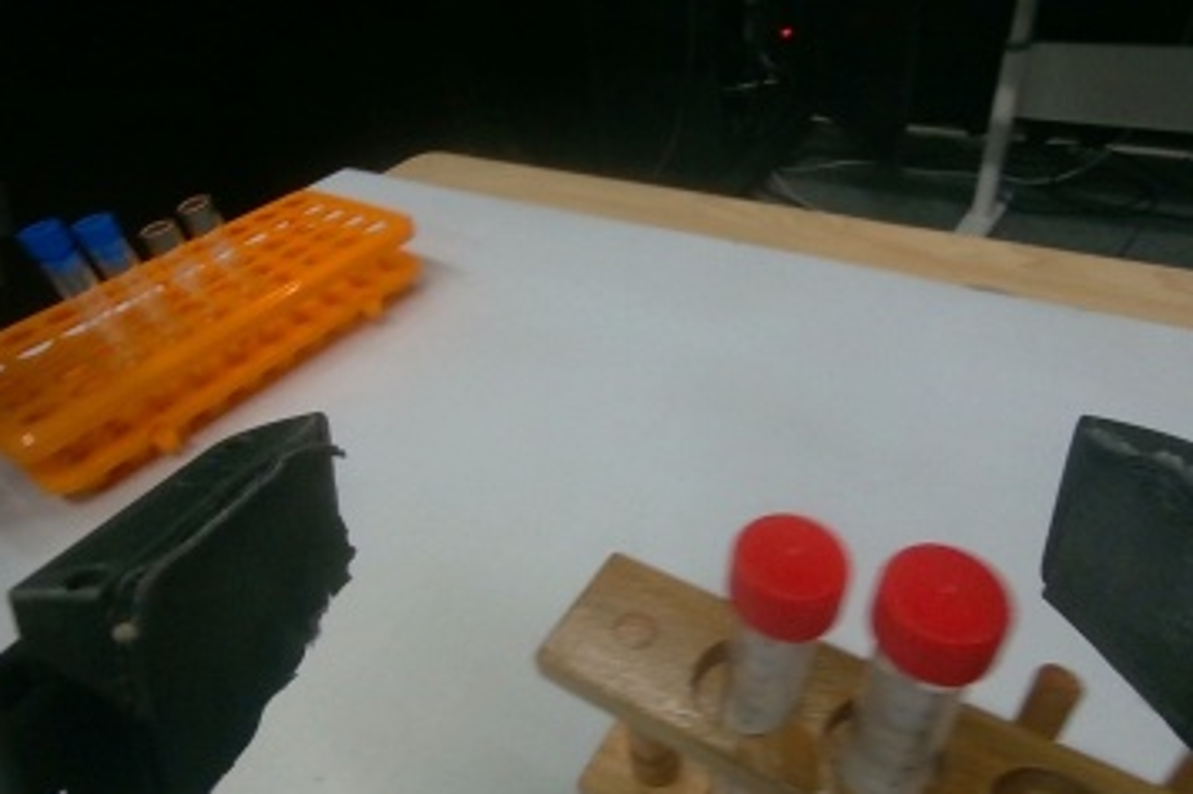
<question>Grasp planning: width of the red cap at <785, 561>?</question>
<answer>About 19 millimetres.</answer>
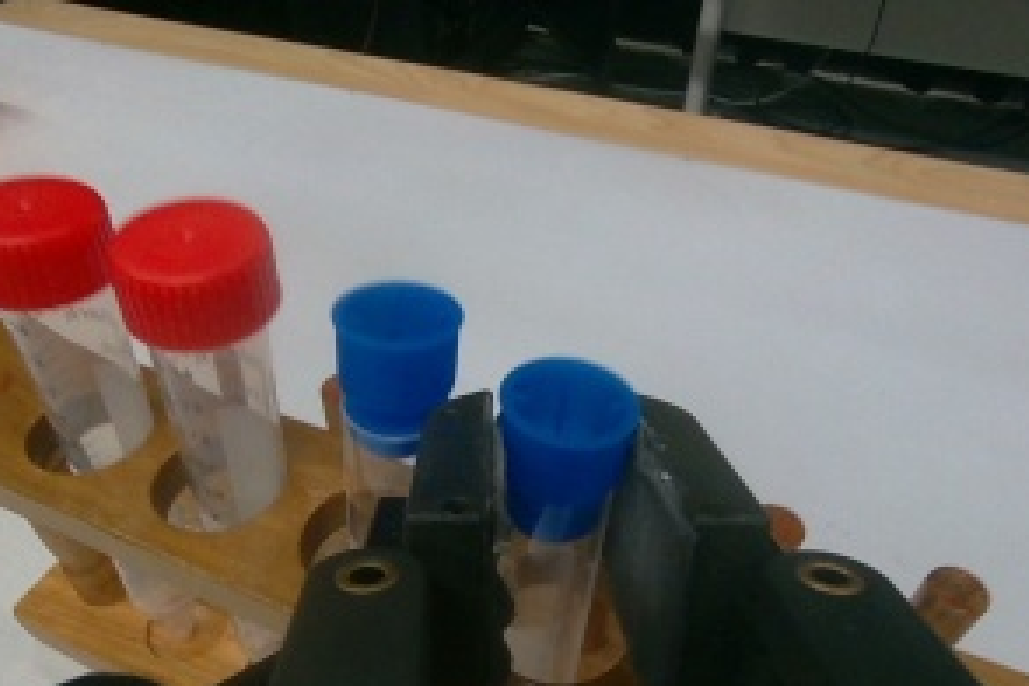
<question>Grasp planning: width of the blue cap at <568, 407>?</question>
<answer>About 14 millimetres.</answer>
